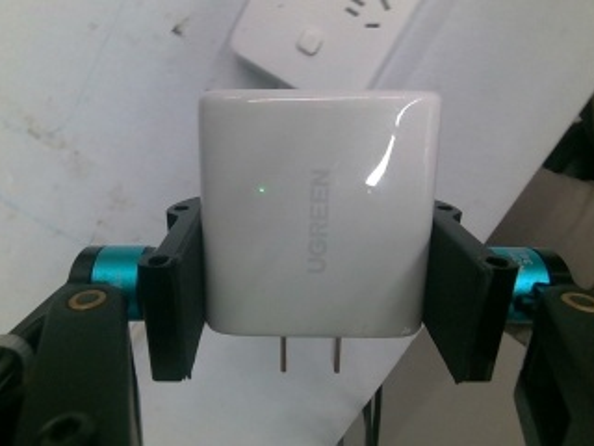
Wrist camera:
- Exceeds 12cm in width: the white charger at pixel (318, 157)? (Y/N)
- N
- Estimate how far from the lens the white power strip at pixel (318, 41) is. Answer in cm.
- roughly 23.5cm
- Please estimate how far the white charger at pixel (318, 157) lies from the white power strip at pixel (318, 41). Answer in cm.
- roughly 17.8cm
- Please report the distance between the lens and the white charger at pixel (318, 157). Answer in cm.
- roughly 8.4cm
